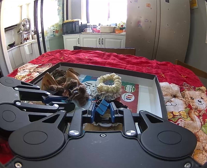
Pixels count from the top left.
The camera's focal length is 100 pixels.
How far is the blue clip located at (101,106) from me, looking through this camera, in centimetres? about 13.6 cm
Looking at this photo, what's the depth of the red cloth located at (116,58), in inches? about 17.7 in
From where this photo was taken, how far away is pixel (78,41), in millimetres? about 1783 mm
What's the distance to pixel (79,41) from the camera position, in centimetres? about 178.0 cm
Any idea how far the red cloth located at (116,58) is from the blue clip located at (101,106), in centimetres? about 35.1 cm
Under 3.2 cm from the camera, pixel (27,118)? nope
